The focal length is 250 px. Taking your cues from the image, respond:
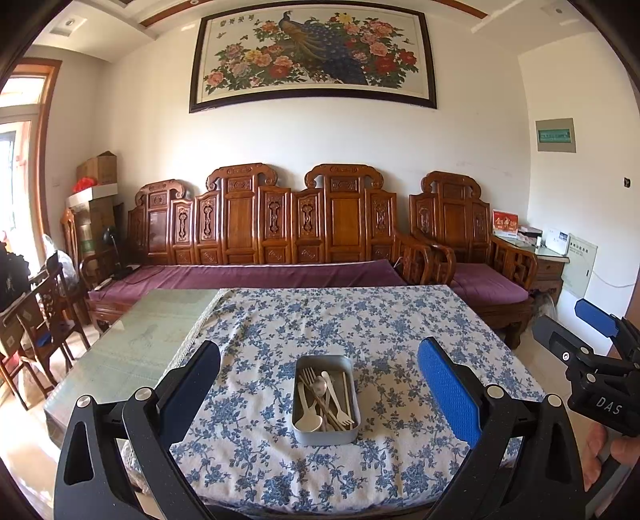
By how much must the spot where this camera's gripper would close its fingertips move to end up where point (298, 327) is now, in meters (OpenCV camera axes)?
(-0.064, 0.135, 0.608)

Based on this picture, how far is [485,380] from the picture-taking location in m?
0.473

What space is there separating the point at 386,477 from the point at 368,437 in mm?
98

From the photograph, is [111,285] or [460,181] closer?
[111,285]

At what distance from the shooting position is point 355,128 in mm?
1449

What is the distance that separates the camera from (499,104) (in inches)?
50.14

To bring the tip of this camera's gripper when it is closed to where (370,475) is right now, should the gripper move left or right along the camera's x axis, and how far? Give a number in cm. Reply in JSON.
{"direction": "right", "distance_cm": 8.5}

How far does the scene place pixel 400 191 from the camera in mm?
1587

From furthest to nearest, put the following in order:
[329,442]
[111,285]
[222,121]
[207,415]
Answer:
[222,121] > [111,285] > [207,415] > [329,442]

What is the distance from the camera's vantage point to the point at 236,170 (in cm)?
150.5

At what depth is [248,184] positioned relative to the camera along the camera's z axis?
5.037ft

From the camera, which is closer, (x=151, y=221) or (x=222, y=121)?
(x=222, y=121)

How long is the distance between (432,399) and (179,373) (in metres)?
0.539

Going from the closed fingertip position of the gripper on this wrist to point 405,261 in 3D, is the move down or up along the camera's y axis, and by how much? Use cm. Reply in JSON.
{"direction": "up", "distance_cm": 9.6}

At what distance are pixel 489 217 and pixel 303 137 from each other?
1.504 metres

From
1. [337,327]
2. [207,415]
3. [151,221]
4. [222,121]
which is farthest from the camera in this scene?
[151,221]

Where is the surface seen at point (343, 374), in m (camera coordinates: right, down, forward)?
(0.055, 0.241, 0.545)

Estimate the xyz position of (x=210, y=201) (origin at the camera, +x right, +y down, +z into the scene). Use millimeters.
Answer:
(-769, -495, 1558)

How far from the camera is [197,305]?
844 millimetres

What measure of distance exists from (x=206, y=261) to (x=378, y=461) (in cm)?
161.8

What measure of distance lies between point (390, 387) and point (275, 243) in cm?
126.6

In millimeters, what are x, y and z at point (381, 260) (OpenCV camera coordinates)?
(406, -77, 1596)

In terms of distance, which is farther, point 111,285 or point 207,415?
point 111,285

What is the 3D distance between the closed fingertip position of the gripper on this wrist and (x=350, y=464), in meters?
0.362

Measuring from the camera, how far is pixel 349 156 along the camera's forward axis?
4.981 feet

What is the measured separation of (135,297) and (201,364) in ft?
4.668

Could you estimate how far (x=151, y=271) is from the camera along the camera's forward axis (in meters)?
1.475
